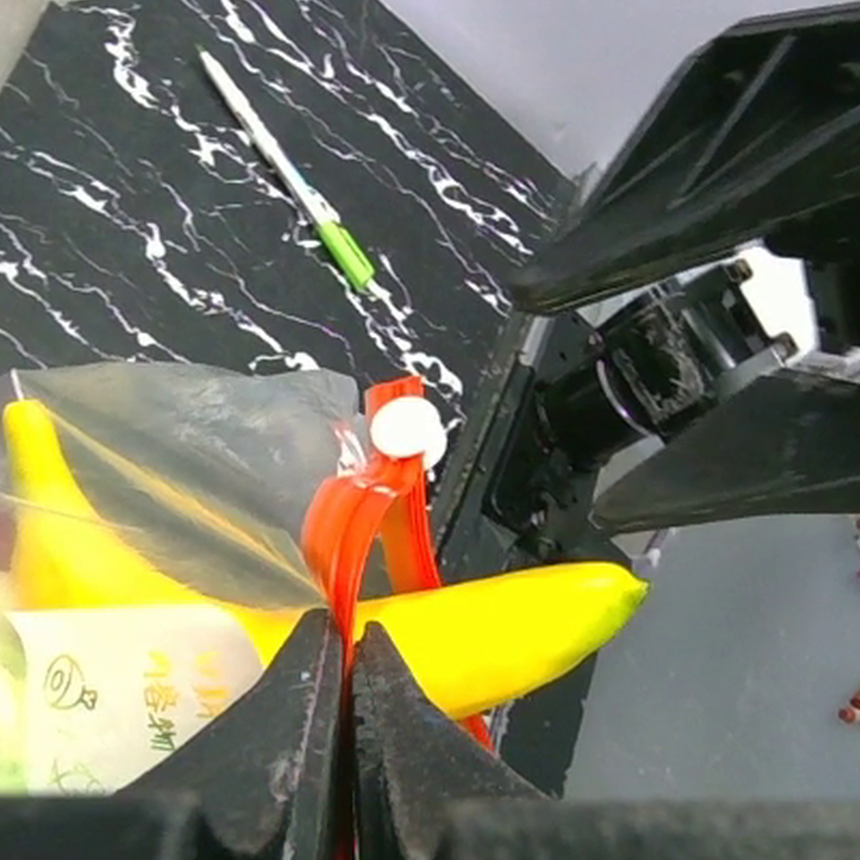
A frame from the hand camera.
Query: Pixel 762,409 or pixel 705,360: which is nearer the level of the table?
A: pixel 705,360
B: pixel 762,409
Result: A
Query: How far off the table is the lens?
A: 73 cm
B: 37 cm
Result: B
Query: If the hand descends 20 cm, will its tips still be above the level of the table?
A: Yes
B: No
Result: A
